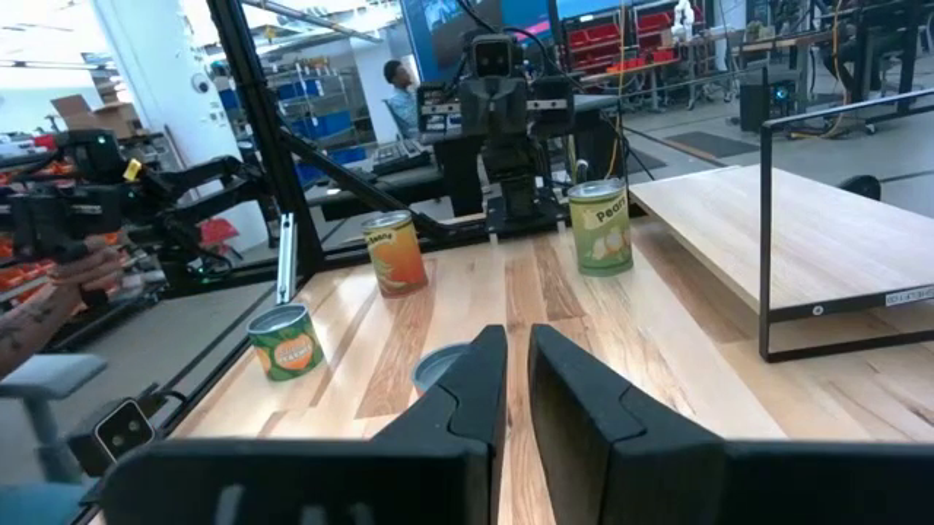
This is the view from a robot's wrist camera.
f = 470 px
Suppose the picture is spun 180°: on which side of the shelved can at (390,235) does the green-labelled can at (599,197) land, left or right?
Answer: left
If the green-labelled can at (599,197) stays put and the shelved can at (390,235) is nudged sideways toward it, is the shelved can at (390,235) nudged left or right?
Answer: right
